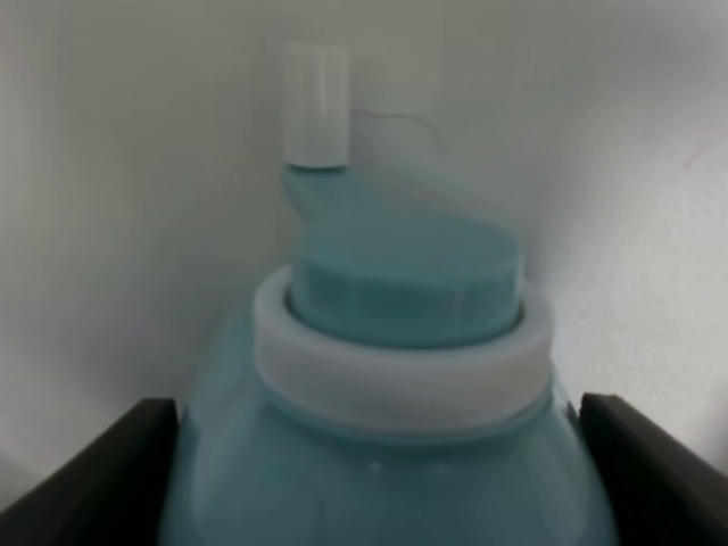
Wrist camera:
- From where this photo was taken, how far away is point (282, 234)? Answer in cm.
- around 15.5 centimeters
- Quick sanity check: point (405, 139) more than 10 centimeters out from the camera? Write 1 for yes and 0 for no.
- 1
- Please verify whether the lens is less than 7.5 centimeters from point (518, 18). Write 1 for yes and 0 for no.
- 0
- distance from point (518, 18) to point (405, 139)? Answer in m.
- around 0.031 meters
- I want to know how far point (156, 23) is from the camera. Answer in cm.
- around 14.0 centimeters
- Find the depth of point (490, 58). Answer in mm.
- around 131 millimeters
